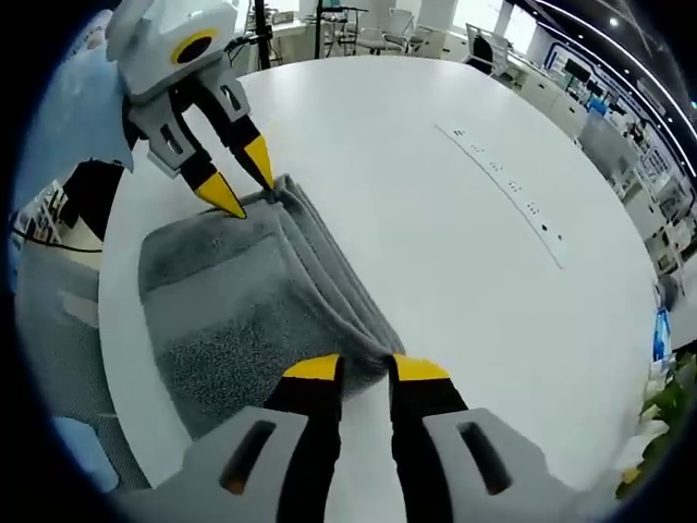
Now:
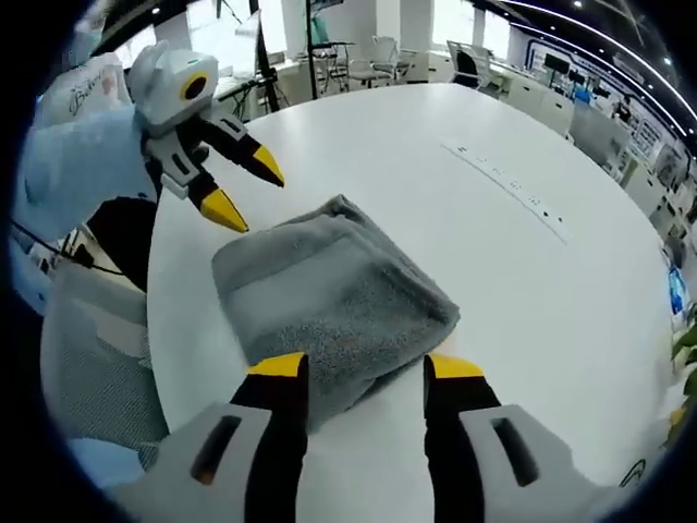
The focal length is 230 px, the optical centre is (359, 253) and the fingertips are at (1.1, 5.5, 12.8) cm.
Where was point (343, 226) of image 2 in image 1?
[274, 221]
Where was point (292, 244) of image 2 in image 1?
[211, 241]
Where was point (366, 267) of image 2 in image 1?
[281, 282]
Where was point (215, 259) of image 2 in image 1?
[142, 249]
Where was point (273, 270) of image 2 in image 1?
[189, 272]
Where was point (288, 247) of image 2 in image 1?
[207, 245]
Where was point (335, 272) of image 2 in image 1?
[247, 285]
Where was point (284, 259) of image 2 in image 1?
[202, 259]
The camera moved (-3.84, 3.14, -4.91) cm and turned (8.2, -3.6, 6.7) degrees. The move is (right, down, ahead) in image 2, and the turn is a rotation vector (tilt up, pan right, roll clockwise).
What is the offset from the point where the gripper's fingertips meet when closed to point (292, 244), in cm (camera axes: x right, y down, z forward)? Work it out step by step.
Match in image 1: (211, 241)
Lens distortion: too large to triangulate
Depth by eye ≈ 20.0 cm
Right of the camera ≈ -6.0 cm
Down from the camera ≈ -0.8 cm
Offset = (right, down, depth) - fingertips = (-6.0, -0.8, 20.0) - (1.1, 5.5, 12.8) = (-7.1, -6.3, 7.2) cm
Between the fingers? no
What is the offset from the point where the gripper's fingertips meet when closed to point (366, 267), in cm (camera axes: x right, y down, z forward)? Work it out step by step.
Match in image 1: (281, 282)
Lens distortion: small
Without the rotation = (281, 282) rotated by (-8.2, 3.6, -6.7) degrees = (300, 324)
Parallax in x = 300 - 366 = -66 px
Pixels from centre = 300 - 359 = -59 px
Depth = (focal length * move right - pixels from centre * move ahead) / parallax = (230 * (-3.84) - (-59) * (-4.91)) / (-66) = (-883.2 - 289.69) / (-66) = -1172.89 / (-66) = 17.8 cm
Right of the camera = (x - centre x) * depth / focal length = (366 - 359) * 17.8 / 230 = 0.5 cm
Down from the camera = (y - centre y) * depth / focal length = (267 - 253) * 17.8 / 230 = 1.1 cm
Offset = (right, down, depth) - fingertips = (0.5, 1.1, 17.8) - (1.1, 5.5, 12.8) = (-0.6, -4.4, 5.0) cm
Between the fingers? no
